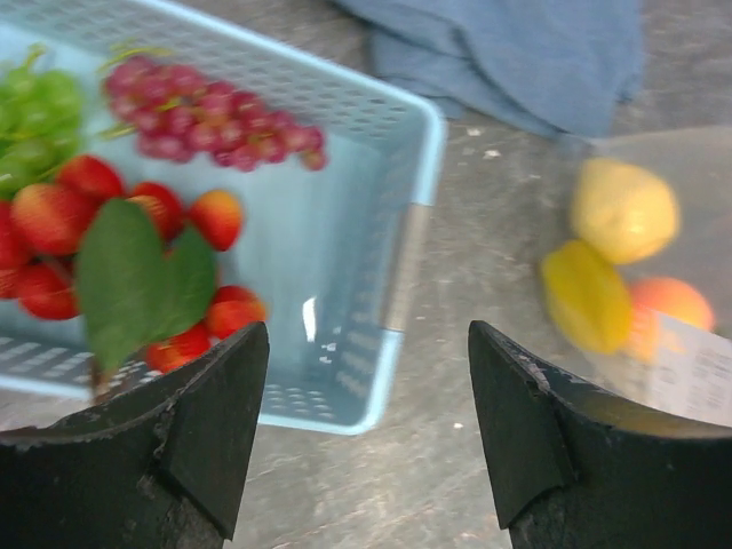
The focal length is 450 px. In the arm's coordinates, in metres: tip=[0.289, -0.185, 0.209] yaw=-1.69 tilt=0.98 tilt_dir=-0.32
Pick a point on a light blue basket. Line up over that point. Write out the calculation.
Light blue basket: at (328, 251)
Going straight down, the gripper lands at: (294, 316)
Gap right in the picture ≈ 0.026 m
Gap up in the picture ≈ 0.048 m
Picture right, in the arm's axes = (cos(yaw), sin(yaw)) = (cos(-1.69), sin(-1.69)) = (-0.119, -0.993)
Picture up, in the arm's axes = (-sin(yaw), cos(yaw)) = (0.993, -0.119)
Move = gap right · picture right + gap up · picture up = 0.026 · (-0.119, -0.993) + 0.048 · (0.993, -0.119) = (0.045, -0.032) m
New position = tip + move = (0.289, -0.185) + (0.045, -0.032) = (0.334, -0.217) m
Distance to move = √(0.045² + (-0.032)²) = 0.055 m
Already lined up (within 0.02 m)? 0.055 ≥ 0.02, so no
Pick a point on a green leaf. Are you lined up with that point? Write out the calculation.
Green leaf: at (120, 268)
Going straight down, the gripper lands at: (294, 316)
Gap right in the picture ≈ -0.094 m
Gap up in the picture ≈ 0.026 m
Picture right, in the arm's axes = (cos(yaw), sin(yaw)) = (cos(-1.69), sin(-1.69)) = (-0.119, -0.993)
Picture up, in the arm's axes = (-sin(yaw), cos(yaw)) = (0.993, -0.119)
Move = gap right · picture right + gap up · picture up = -0.094 · (-0.119, -0.993) + 0.026 · (0.993, -0.119) = (0.037, 0.090) m
New position = tip + move = (0.289, -0.185) + (0.037, 0.090) = (0.326, -0.095) m
Distance to move = √(0.037² + 0.090²) = 0.097 m
Lined up (within 0.02 m)? 0.097 ≥ 0.02, so no
